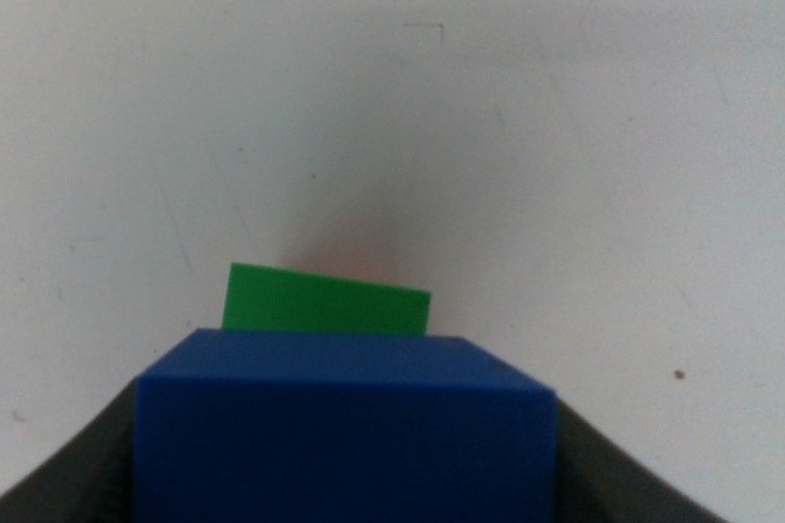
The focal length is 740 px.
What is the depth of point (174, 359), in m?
0.14
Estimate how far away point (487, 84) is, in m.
0.29
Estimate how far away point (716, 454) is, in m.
0.27
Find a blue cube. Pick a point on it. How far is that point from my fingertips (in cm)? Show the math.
Where the fingertips would meet: pixel (328, 440), depth: about 11.9 cm
Blue cube: pixel (317, 435), depth: about 11.4 cm
Forward = object depth - fingertip depth = 11.4 - 11.9 = -0.5 cm
Right of the fingertips: about -0.2 cm
Down from the fingertips: about -0.2 cm
Total distance = sqrt(forward^2 + right^2 + down^2) = sqrt((-0.5)^2 + (-0.2)^2 + (-0.2)^2) = 0.6 cm
